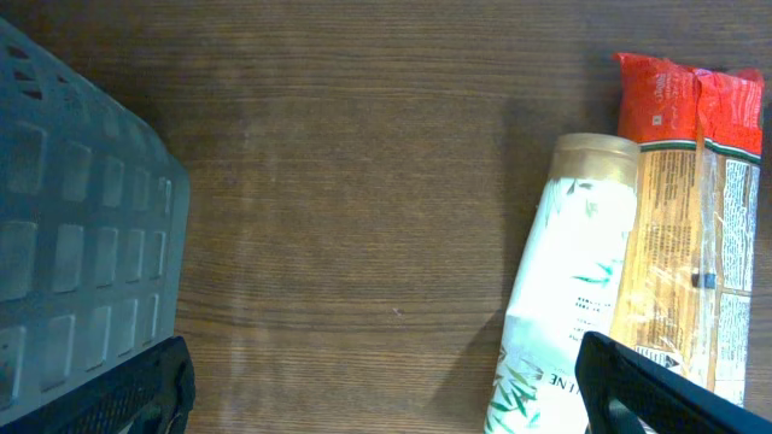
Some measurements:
Question: How far forward is the orange-ended cracker pack located at (690, 113), measured from the fingertips along where the gripper points in cm? Round it. Just the number.
Answer: 16

Question: Calculate the gripper-frame translation, excluding approach, that aligns the gripper with the orange-ended cracker pack located at (690, 113). (in cm) Round it.
Answer: 18 right, 3 up

Question: Along the direction of approach, how far does the grey basket located at (94, 186) lie ahead of the tips in cm? Round it. Just the number.
Answer: 9

Question: What translation, sideways and vertical only, points the jaws at the grey basket located at (94, 186) in cm? Round it.
Answer: 13 left, 1 up

